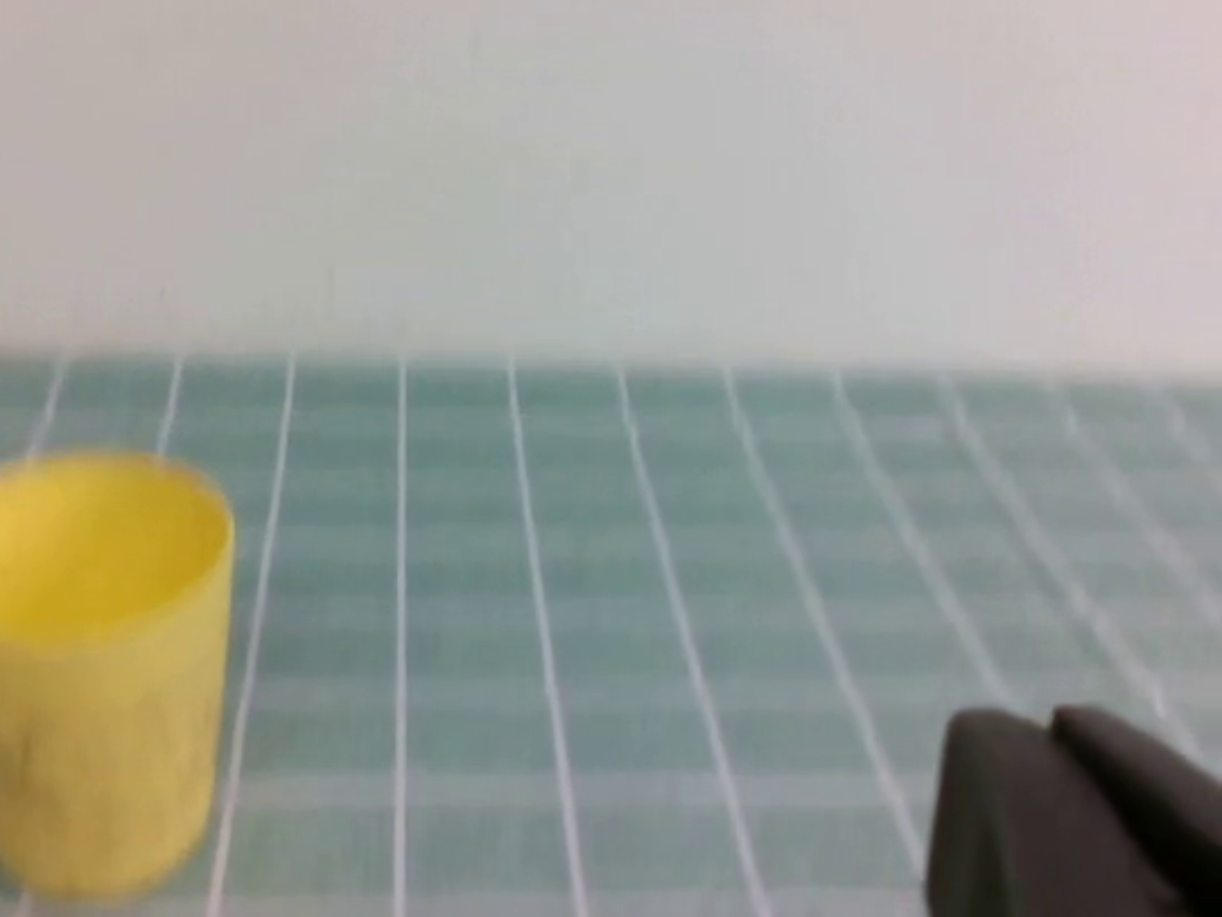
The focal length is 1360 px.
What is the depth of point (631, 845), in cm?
39.1
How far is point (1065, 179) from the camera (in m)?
0.609
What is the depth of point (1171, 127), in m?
0.599
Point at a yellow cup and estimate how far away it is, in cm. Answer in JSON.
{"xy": [77, 660], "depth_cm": 32.2}
